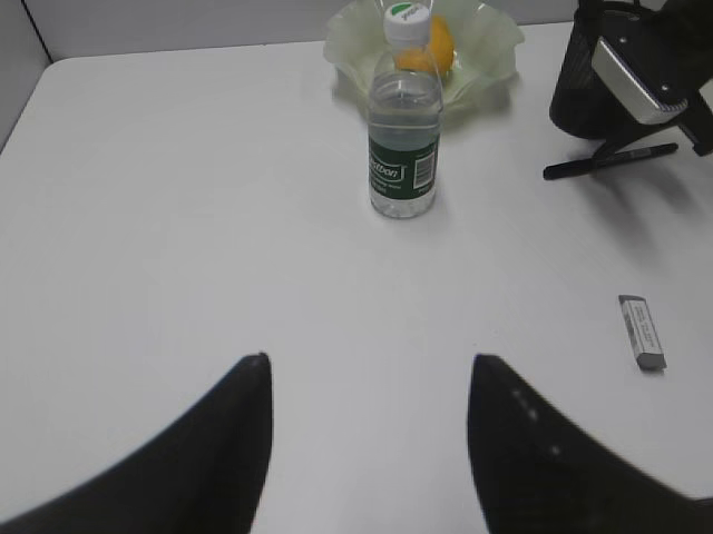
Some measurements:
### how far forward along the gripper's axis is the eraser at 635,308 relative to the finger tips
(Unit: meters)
0.263 meters.

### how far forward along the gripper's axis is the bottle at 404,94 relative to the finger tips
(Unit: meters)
0.313 meters.

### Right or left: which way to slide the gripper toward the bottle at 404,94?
Right.

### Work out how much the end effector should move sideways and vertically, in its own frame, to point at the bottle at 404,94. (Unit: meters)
Right 0.030 meters, up 0.038 meters.

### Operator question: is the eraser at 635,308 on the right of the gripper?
Yes.

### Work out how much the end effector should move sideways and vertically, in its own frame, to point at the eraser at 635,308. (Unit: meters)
Right 0.199 meters, down 0.110 meters.

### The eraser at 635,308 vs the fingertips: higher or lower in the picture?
Higher.

